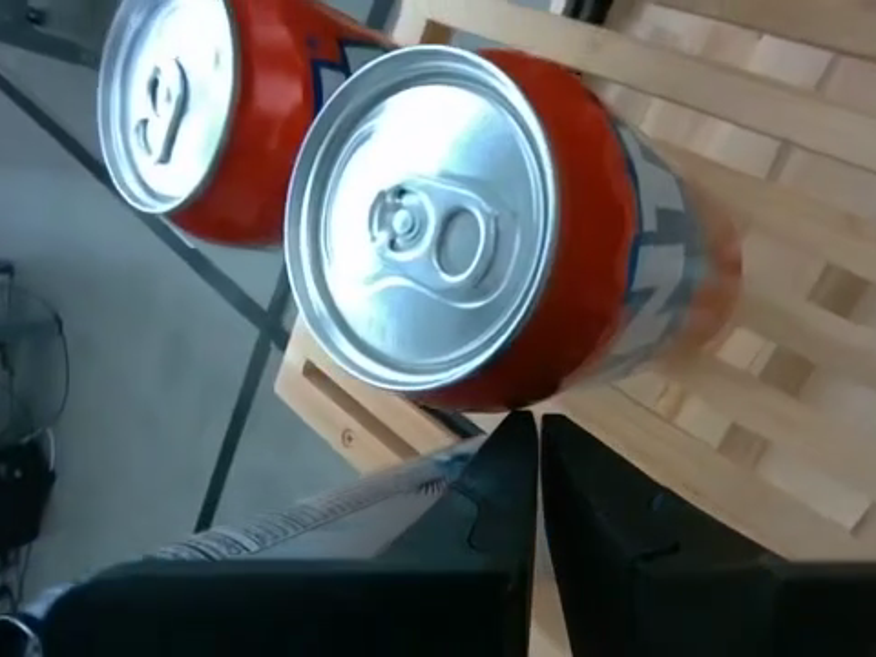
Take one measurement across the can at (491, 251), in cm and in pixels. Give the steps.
Physical size ≈ 5.6 cm
Endpoints: (372, 382), (613, 118)
Size in pixels = √((613 - 372)² + (382 - 118)²) = 357 px
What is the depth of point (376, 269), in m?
0.095
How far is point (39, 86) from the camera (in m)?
2.586
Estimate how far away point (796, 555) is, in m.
0.174
